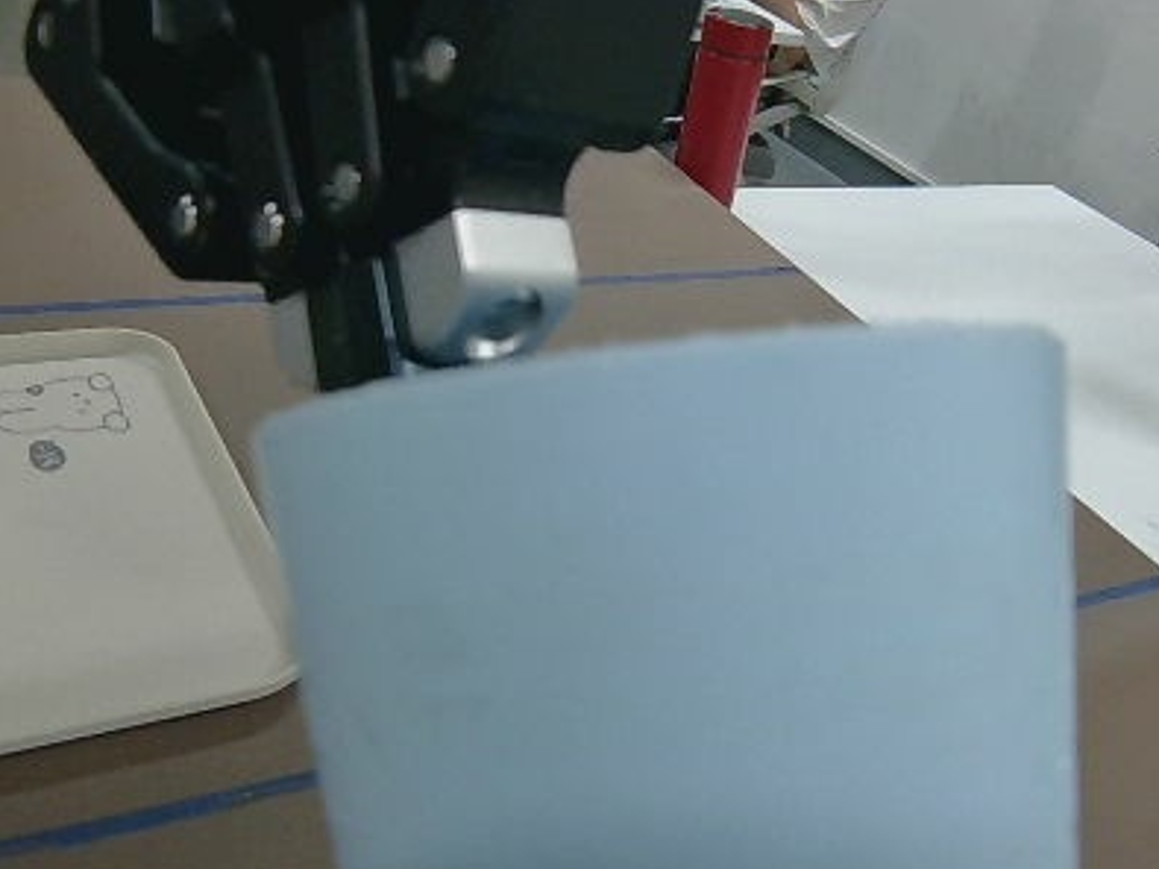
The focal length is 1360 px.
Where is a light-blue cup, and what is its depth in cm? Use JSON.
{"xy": [685, 635], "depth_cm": 11.2}
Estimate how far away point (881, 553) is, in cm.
11.5
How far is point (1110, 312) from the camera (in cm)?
139.2
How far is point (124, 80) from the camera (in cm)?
19.2
